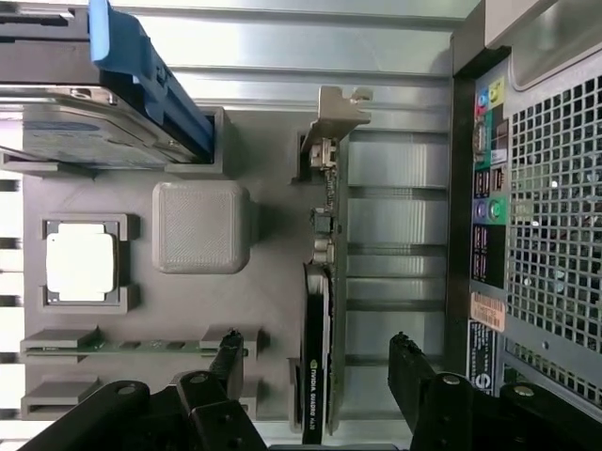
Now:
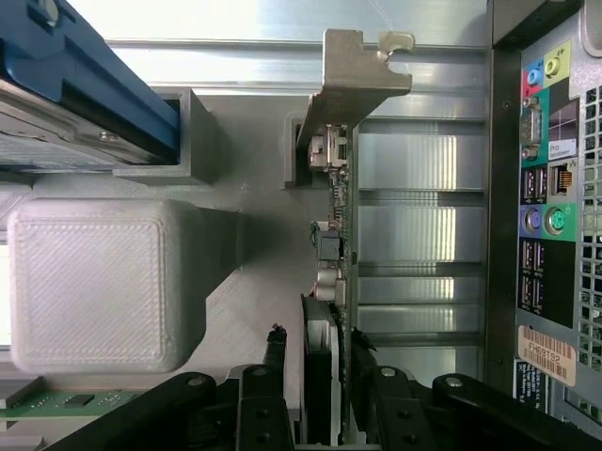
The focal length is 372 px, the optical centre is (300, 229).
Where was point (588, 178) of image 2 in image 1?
[513, 177]
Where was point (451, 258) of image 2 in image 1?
[422, 241]
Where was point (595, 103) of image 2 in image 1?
[517, 124]
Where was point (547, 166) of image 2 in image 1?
[490, 169]
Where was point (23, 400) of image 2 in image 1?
[88, 343]
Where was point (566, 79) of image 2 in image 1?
[502, 104]
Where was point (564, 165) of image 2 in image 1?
[500, 168]
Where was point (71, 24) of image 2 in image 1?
[169, 79]
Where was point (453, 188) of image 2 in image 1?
[424, 185]
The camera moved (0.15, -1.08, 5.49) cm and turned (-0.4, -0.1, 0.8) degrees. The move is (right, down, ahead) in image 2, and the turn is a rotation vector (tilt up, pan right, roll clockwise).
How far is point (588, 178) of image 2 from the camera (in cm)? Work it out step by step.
In image 1: (513, 177)
Lens distortion: small
With the camera's turn undone = (513, 177) rotated by (0.4, 0.1, -0.8) degrees = (513, 171)
Disparity in x = 513 - 588 = -75 px
Pixels from centre = 513 - 300 = 213 px
Depth = (focal length · move right - pixels from centre · move ahead) / disparity = (372 · 0.15 - 213 · 5.49) / (-75) = (55.8 - 1169.37) / (-75) = -1113.57 / (-75) = 14.8 cm
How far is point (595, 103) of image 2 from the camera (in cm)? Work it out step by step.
In image 1: (517, 124)
Lens distortion: small
With the camera's turn undone = (517, 124) rotated by (0.4, 0.1, -0.8) degrees = (517, 118)
Disparity in x = 517 - 595 = -78 px
Pixels from centre = 517 - 300 = 217 px
Depth = (focal length · move right - pixels from centre · move ahead) / disparity = (372 · 0.15 - 217 · 5.49) / (-78) = (55.8 - 1191.33) / (-78) = -1135.53 / (-78) = 14.6 cm
